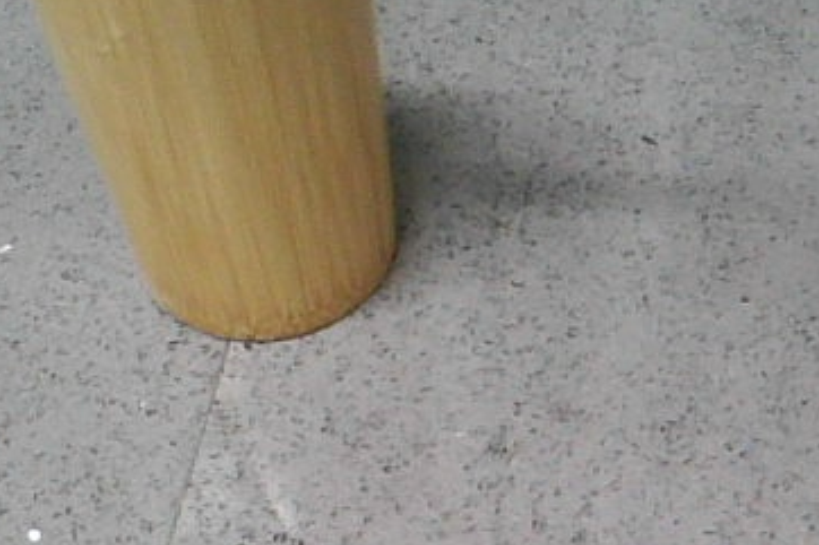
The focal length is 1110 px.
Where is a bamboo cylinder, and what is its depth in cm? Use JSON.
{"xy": [209, 23], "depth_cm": 24.4}
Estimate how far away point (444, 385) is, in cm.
32.7
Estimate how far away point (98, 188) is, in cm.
37.3
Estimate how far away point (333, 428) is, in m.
0.318
